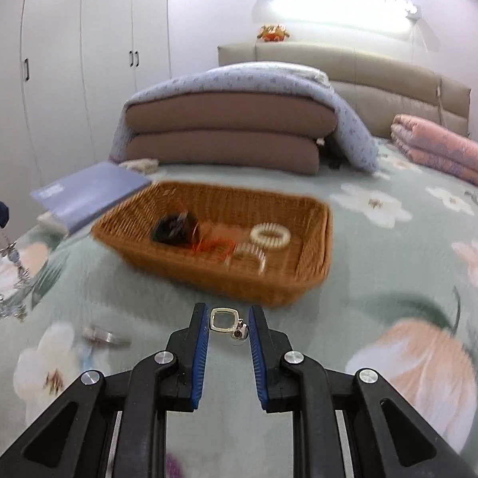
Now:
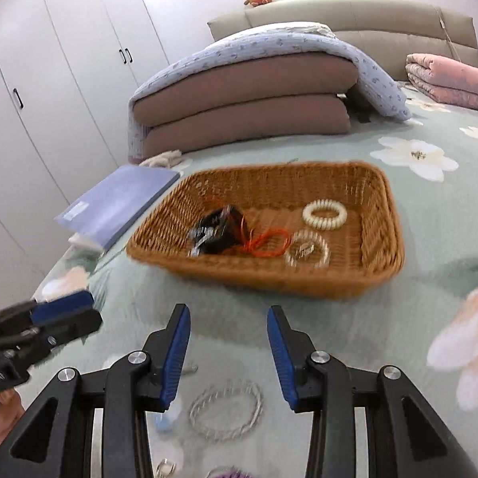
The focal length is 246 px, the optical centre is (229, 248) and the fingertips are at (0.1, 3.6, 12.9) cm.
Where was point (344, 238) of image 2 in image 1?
[283, 257]
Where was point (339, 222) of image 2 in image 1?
[282, 244]
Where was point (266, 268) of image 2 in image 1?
[205, 264]
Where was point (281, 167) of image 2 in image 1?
[241, 191]
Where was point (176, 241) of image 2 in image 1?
[136, 234]
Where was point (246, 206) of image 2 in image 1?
[203, 218]
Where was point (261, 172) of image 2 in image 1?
[222, 192]
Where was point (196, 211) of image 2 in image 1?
[159, 213]
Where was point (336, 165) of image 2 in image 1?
[290, 196]
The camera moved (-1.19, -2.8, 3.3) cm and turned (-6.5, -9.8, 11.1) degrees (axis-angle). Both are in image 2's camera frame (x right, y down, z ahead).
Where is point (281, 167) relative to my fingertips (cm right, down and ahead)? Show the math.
Match in image 1: (241, 191)
Lens distortion: too large to triangulate
Estimated depth ≈ 30.8 cm
Right of the camera ≈ 7.0 cm
Down from the camera ≈ -10.7 cm
From the fingertips = (right, down, depth) − fingertips = (7.0, -10.7, 30.8) − (0.1, 3.6, 12.9) = (6.9, -14.3, 17.9) cm
Between the fingers? no
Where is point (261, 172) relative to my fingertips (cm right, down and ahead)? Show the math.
Match in image 1: (222, 192)
Lens distortion: too large to triangulate
Estimated depth ≈ 32.3 cm
Right of the camera ≈ 4.4 cm
Down from the camera ≈ -10.4 cm
From the fingertips = (right, down, depth) − fingertips = (4.4, -10.4, 32.3) − (0.1, 3.6, 12.9) = (4.3, -14.0, 19.4) cm
Between the fingers? no
